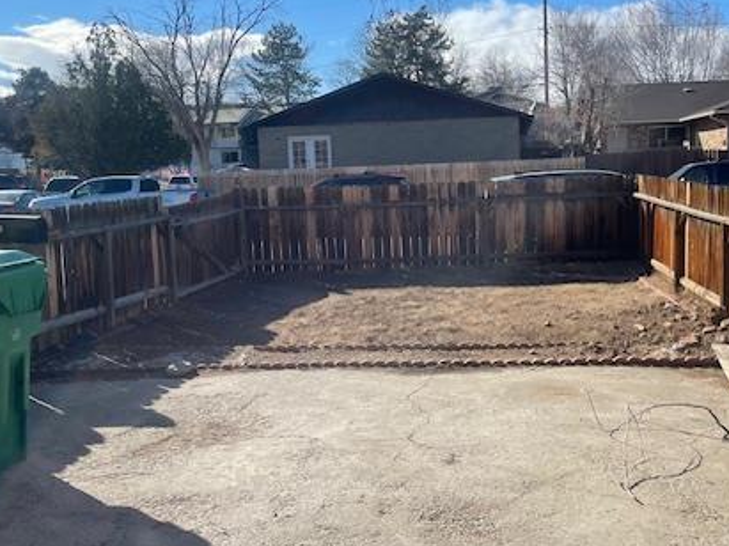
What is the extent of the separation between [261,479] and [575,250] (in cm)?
1035

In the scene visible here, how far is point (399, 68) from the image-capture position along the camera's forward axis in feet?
174

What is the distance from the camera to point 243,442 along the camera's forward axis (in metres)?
5.89

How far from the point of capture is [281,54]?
71.7 metres

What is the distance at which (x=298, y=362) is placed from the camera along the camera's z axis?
8063mm

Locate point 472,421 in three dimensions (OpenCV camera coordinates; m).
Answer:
(0.76, 1.04, 6.12)

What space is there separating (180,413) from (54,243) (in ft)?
10.3

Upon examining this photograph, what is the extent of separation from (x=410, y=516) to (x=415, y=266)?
34.3ft

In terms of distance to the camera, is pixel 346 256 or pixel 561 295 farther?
pixel 346 256

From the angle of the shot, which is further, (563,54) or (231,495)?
(563,54)

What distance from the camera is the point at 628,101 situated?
43.8 m

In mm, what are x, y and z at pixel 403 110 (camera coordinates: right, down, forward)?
(1401, -5784, 31138)

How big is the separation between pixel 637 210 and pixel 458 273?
120 inches

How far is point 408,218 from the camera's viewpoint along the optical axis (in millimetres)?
14913

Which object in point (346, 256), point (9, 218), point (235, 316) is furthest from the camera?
point (346, 256)

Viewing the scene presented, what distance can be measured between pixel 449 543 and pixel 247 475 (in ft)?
5.04

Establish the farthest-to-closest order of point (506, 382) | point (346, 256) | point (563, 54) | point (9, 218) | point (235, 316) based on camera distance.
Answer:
point (563, 54), point (346, 256), point (235, 316), point (9, 218), point (506, 382)

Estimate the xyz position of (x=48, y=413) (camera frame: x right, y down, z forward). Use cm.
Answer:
(-237, 106, 674)

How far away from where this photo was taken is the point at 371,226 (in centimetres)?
1492

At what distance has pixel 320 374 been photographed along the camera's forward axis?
7657mm

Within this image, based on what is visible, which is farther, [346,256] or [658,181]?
[346,256]

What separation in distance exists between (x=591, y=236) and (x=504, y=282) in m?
2.14

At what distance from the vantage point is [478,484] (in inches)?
193
